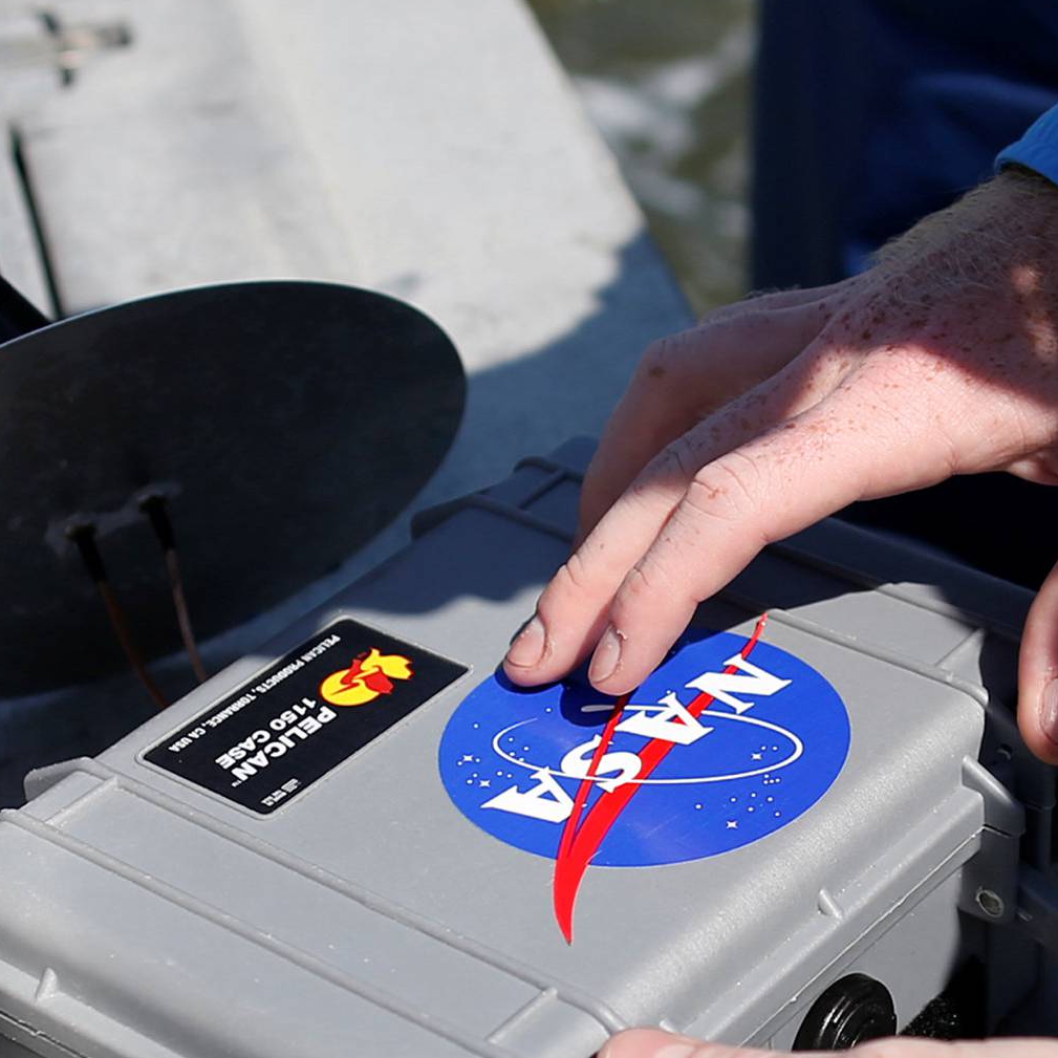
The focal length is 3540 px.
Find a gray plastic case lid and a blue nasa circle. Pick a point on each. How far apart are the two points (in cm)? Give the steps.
Gray plastic case lid: pixel (450, 923), depth ≈ 71.0 cm
Blue nasa circle: pixel (666, 736), depth ≈ 75.4 cm
Difference across the image ≈ 6.1 cm
Depth difference = 75.4 − 71.0 = 4.4 cm
Straight-line distance = √(difference across the image² + depth difference²) = √(6.1² + 4.4²) = 7.5 cm
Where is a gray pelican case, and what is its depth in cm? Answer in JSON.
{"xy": [428, 979], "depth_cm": 69.8}
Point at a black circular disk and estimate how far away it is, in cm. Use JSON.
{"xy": [103, 450], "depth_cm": 82.0}
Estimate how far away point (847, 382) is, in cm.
77.8
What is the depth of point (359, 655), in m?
0.784
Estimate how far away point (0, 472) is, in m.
0.810
